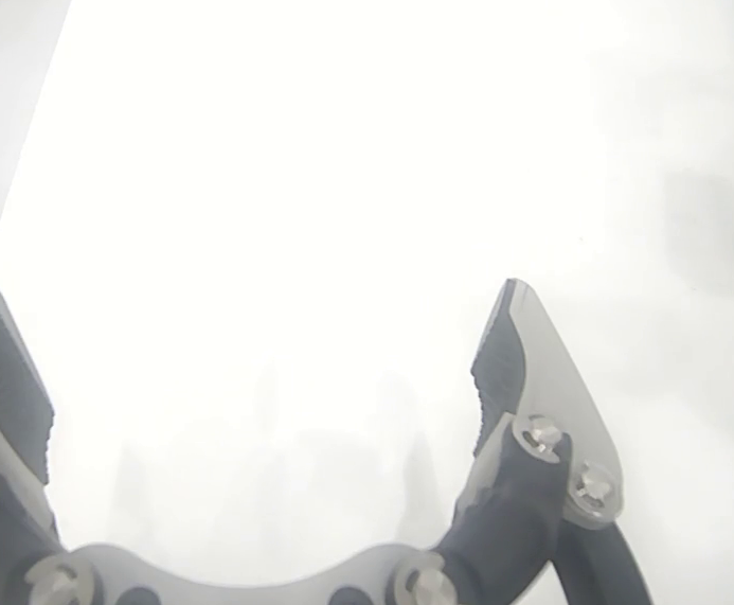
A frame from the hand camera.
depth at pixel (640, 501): 8.3 in
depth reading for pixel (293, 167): 11.3 in
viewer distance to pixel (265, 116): 12.1 in
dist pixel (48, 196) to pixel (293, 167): 5.9 in
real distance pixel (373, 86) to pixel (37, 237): 8.9 in
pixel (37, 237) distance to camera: 9.9 in
